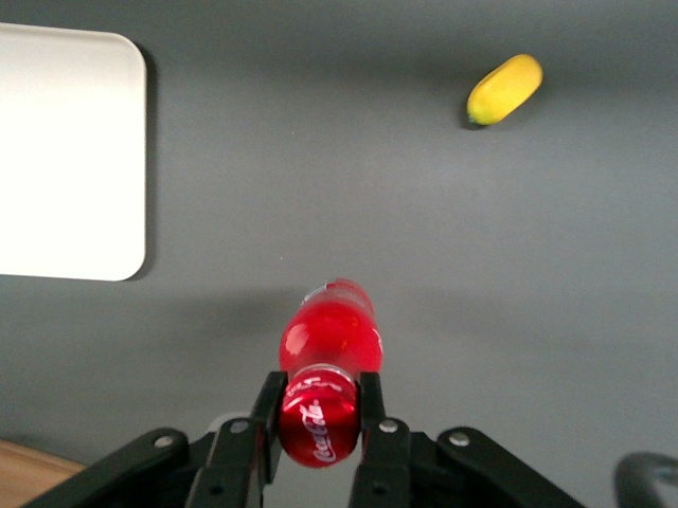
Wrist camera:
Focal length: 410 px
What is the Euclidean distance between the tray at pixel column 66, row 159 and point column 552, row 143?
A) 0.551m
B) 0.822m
A

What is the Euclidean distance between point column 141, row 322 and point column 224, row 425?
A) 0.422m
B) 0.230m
A

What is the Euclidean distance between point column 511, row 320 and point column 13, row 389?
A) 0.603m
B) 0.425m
A

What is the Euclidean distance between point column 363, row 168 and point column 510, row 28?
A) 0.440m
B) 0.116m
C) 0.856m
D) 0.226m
D

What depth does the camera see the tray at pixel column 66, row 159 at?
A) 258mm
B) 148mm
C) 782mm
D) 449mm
D

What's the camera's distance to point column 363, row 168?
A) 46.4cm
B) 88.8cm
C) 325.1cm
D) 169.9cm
A

